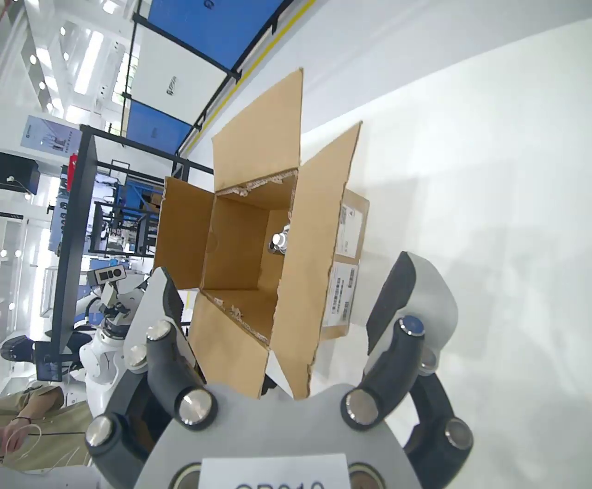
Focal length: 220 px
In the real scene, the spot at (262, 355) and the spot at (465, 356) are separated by 239 mm, point to point.
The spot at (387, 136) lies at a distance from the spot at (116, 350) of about 664 mm.
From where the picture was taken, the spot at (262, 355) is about 282 mm away.
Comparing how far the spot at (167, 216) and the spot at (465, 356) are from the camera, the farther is the spot at (167, 216).
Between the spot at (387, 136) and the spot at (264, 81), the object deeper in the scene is the spot at (264, 81).
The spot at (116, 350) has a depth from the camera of 454 mm.
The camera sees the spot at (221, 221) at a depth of 533 mm.
